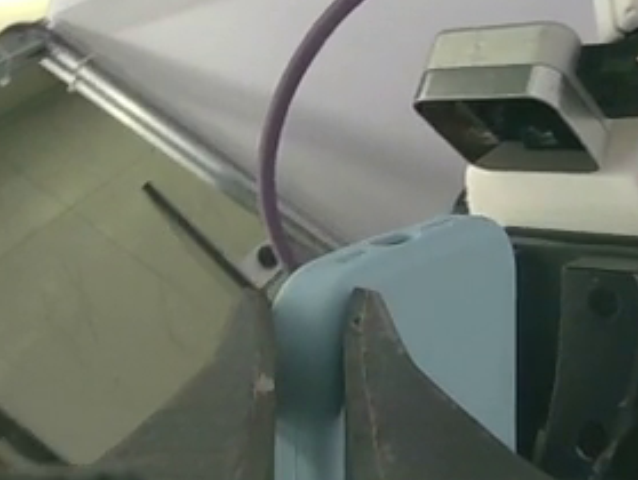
measured depth of the point at column 156, row 234 = 11.8 feet
the point at column 202, row 42 depth value = 3.0 feet
depth reading for the point at column 142, row 257 = 11.6 feet
distance between the point at column 357, row 30 and the point at column 62, row 346 = 8.9 feet
3D dist the point at column 142, row 257 to the point at column 129, row 216 = 0.7 feet
